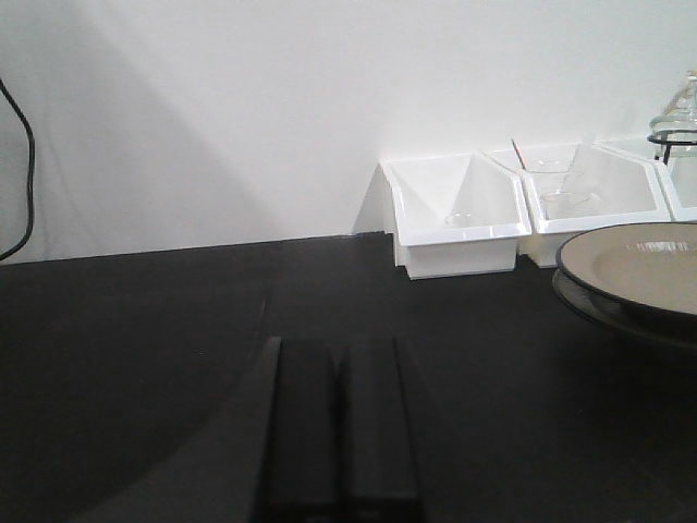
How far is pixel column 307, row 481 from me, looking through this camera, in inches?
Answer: About 3.0 in
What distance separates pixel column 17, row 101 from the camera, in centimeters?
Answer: About 79.0 cm
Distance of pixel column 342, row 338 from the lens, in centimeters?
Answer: About 54.0 cm
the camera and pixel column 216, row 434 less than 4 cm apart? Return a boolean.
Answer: False
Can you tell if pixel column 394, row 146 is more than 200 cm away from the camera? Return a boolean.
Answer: False
